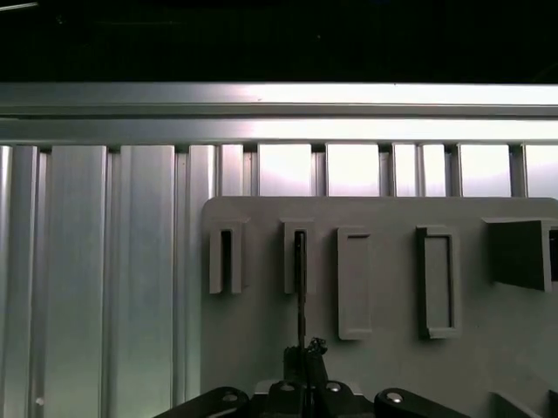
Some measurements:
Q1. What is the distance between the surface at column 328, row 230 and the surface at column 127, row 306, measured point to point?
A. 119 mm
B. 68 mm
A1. A. 119 mm

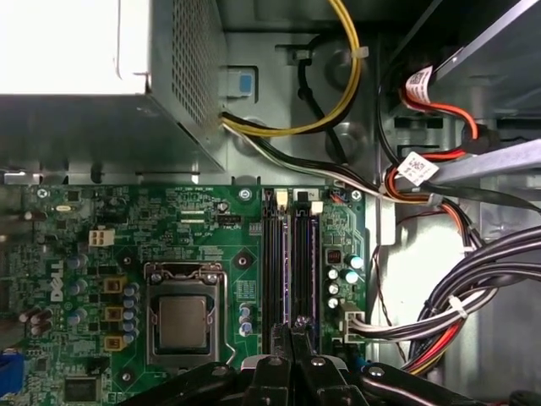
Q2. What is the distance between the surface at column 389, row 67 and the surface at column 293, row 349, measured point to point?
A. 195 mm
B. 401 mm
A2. A. 195 mm

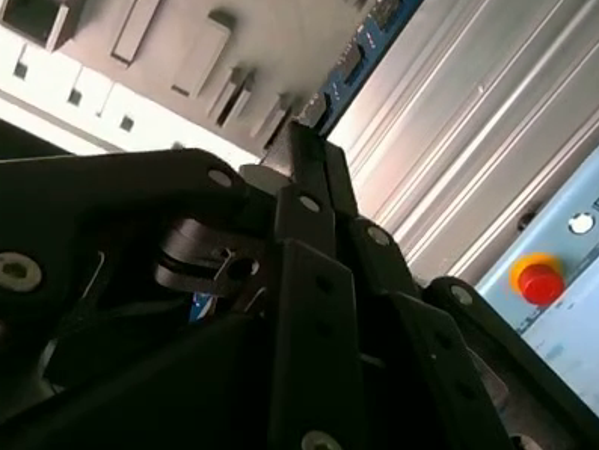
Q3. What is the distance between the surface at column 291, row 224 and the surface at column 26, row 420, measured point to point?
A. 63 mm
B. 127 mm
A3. A. 63 mm

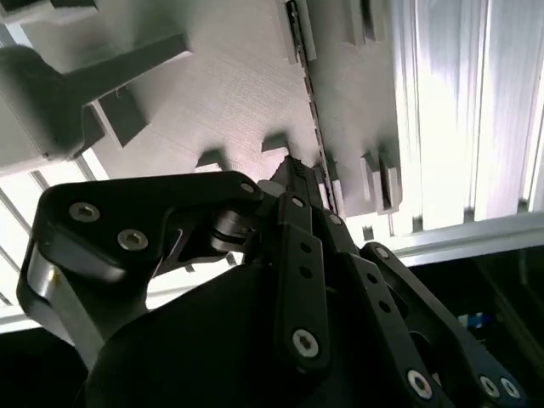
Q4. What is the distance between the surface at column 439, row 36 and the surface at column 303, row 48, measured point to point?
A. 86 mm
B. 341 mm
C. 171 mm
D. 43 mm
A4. A. 86 mm

